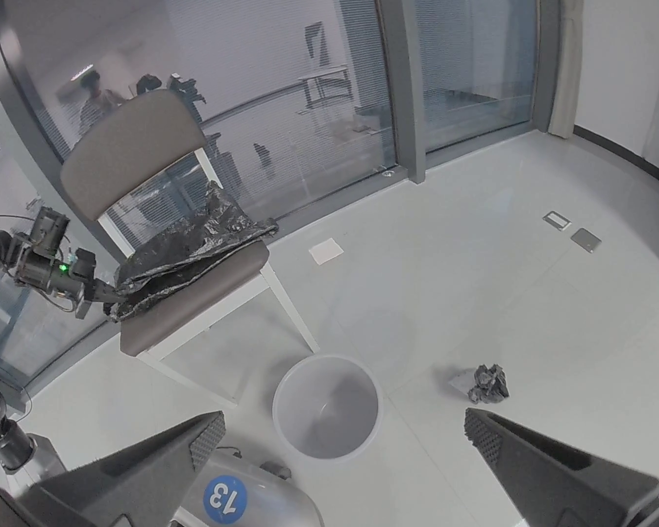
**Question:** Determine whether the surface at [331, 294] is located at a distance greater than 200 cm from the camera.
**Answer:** No

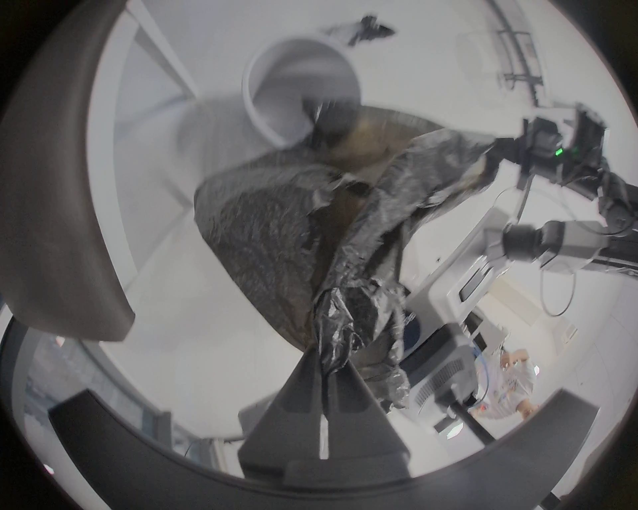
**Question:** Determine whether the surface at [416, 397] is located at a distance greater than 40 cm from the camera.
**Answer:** No

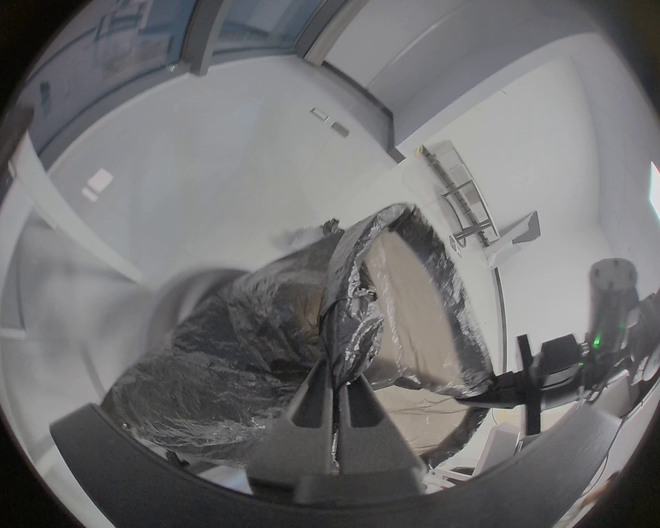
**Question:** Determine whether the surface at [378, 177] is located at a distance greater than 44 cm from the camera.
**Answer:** Yes

